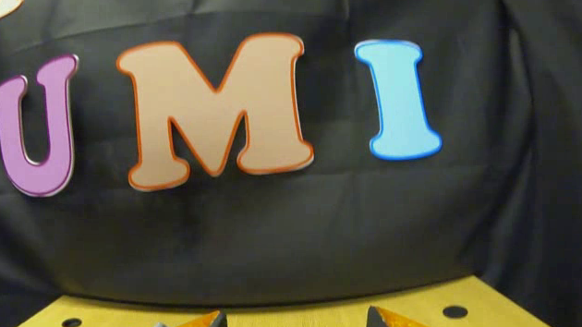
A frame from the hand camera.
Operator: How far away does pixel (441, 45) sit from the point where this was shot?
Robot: 55.2 centimetres.
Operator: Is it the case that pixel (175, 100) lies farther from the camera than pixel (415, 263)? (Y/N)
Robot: N.
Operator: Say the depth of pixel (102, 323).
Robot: 49.4 centimetres.
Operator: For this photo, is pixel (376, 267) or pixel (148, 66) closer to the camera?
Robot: Pixel (148, 66).
